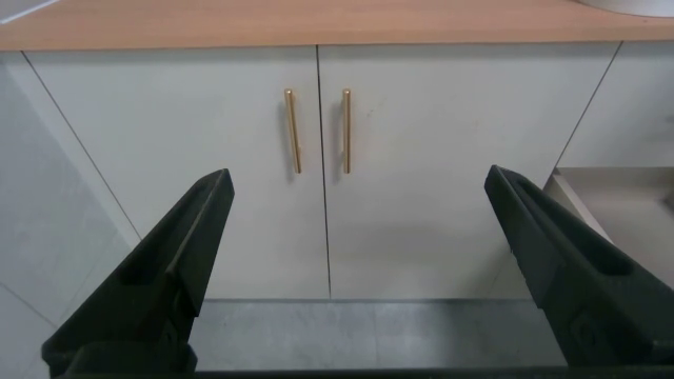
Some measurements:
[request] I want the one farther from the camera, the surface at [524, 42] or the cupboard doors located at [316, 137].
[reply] The cupboard doors located at [316, 137].
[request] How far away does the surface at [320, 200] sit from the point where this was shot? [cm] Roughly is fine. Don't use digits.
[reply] Sixty-seven centimetres.
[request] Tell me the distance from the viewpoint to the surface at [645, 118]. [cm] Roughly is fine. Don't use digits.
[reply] Fifty-five centimetres.
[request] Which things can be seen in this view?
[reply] Gripper fingers, cabinet doors, gold handles, wooden top, open drawer, grey floor
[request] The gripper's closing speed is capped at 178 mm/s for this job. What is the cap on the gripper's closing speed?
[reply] 178 mm/s
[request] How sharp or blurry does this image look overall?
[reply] It is reasonably clear but a little soft in the fine detail.
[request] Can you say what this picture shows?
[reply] A pair of dark gripper fingers faces a white cabinet with two closed doors and slim gold handles, beneath a wooden top, with an open drawer off to the right.
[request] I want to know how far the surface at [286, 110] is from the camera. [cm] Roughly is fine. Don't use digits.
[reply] Fifty centimetres.
